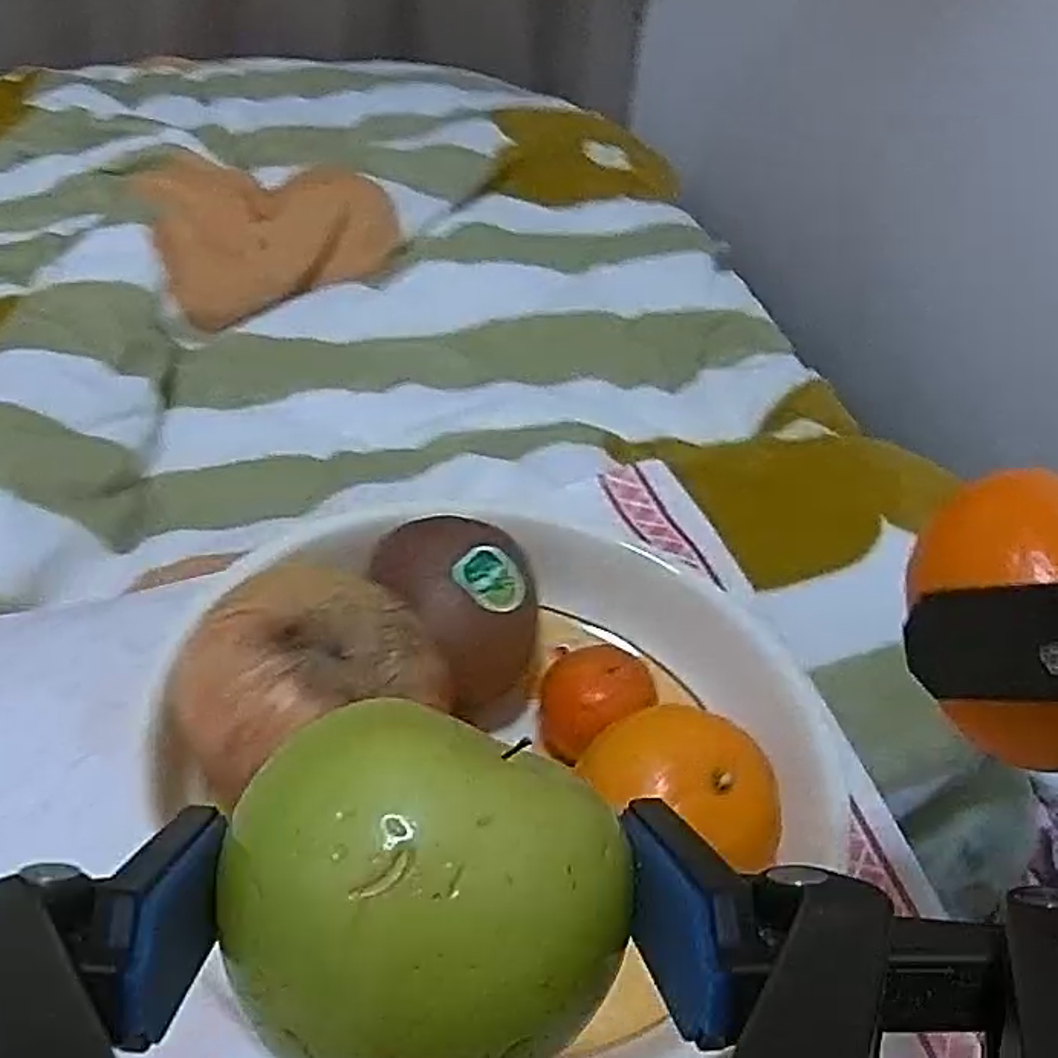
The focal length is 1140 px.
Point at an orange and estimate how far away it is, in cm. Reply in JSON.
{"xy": [681, 757], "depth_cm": 28.5}
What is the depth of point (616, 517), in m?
0.437
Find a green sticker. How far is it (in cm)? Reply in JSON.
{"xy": [485, 571], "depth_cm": 33.4}
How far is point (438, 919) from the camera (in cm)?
11.8
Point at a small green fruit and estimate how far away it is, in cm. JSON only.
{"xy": [425, 908], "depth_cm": 11.8}
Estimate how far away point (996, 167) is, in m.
0.793
